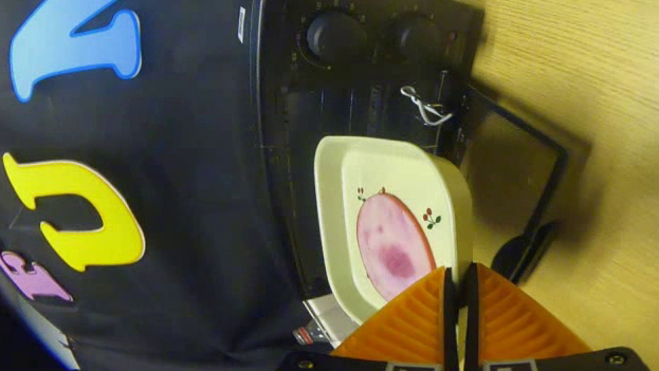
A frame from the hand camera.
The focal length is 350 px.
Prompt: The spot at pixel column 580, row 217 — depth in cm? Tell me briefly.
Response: Estimated at 21.8 centimetres.

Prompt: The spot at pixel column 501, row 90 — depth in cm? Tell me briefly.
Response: Estimated at 25.4 centimetres.

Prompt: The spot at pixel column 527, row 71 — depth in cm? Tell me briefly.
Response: Estimated at 22.1 centimetres.

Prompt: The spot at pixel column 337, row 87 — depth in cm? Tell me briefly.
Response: Estimated at 23.7 centimetres.

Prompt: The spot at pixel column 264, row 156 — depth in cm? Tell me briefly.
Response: Estimated at 25.1 centimetres.

